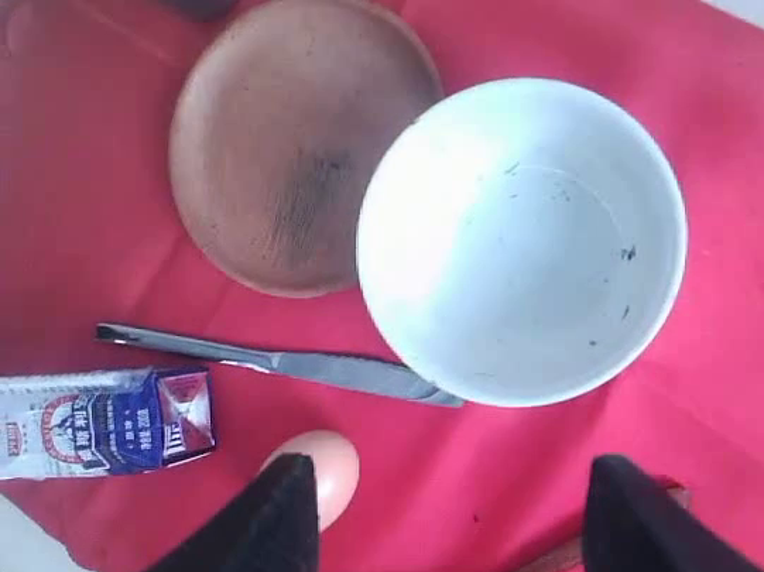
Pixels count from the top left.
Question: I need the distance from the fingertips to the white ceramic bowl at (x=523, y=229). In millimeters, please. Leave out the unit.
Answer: 210

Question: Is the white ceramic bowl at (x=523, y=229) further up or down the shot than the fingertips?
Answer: up

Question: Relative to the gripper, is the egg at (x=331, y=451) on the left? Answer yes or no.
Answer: yes

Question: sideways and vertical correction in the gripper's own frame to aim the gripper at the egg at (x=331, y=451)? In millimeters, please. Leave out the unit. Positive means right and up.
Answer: [-53, -95]

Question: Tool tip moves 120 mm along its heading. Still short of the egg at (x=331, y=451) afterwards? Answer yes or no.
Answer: yes

